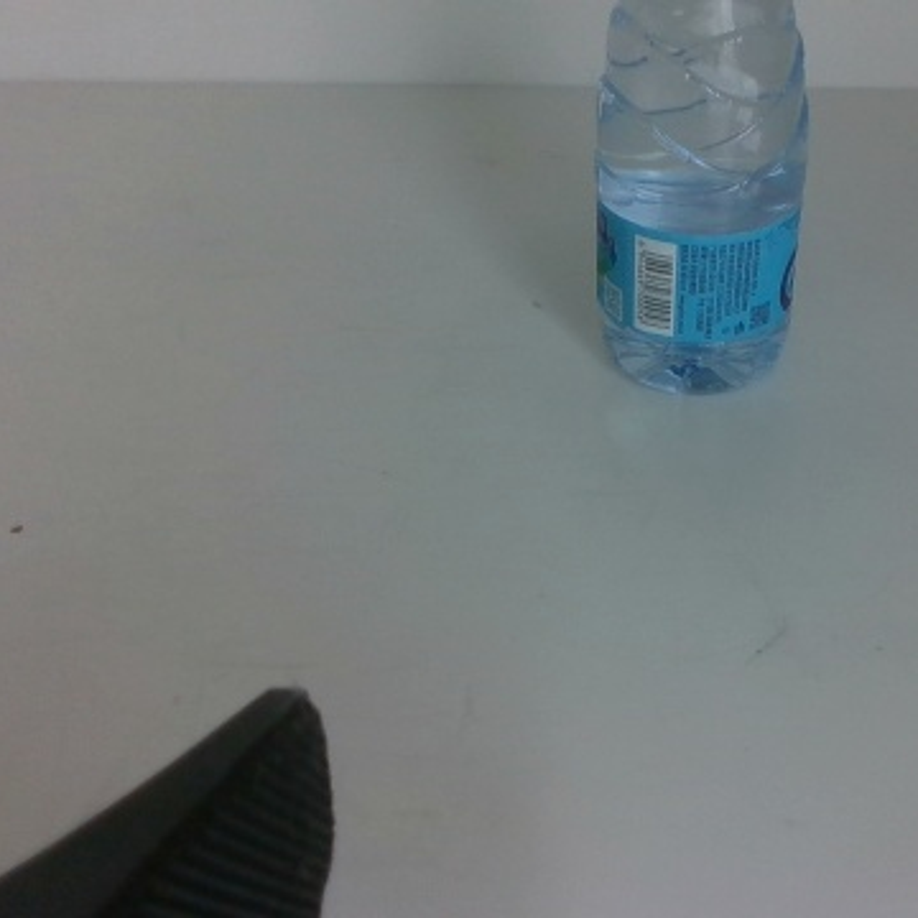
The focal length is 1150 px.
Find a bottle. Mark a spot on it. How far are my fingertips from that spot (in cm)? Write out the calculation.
Where the fingertips would meet: at (685, 764), depth ≈ 11.9 cm
Bottle: at (705, 105), depth ≈ 32.1 cm
Ahead = object depth - fingertip depth = 32.1 - 11.9 = 20.2 cm
Right of the fingertips ≈ 1.7 cm
Down from the fingertips ≈ -12.9 cm
Straight-line distance = √(ahead² + right² + down²) = √(20.2² + 1.7² + (-12.9)²) = 24.0 cm
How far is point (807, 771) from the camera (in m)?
0.256
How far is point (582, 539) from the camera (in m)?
0.318
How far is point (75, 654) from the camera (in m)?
0.286
